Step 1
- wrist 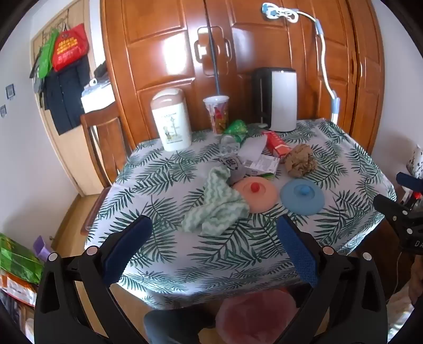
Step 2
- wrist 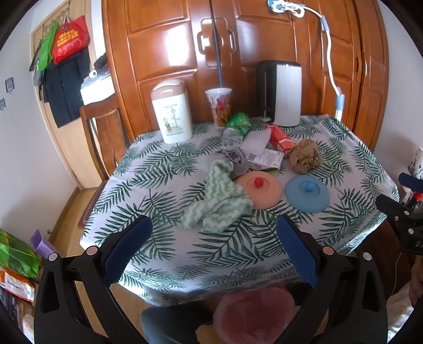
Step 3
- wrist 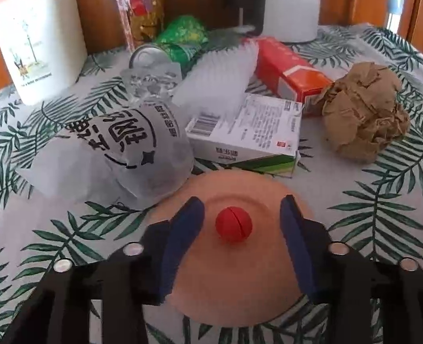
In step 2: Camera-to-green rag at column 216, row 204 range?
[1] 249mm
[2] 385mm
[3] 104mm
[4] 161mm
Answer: [1] 249mm
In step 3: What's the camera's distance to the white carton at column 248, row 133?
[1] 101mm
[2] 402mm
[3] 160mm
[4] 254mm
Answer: [3] 160mm
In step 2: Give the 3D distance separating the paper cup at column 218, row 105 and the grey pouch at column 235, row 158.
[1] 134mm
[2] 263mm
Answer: [2] 263mm
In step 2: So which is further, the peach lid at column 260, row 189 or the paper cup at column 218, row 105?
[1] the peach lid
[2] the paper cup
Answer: [2] the paper cup
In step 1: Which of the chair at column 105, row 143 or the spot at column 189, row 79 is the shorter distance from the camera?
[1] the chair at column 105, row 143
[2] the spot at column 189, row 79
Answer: [2] the spot at column 189, row 79
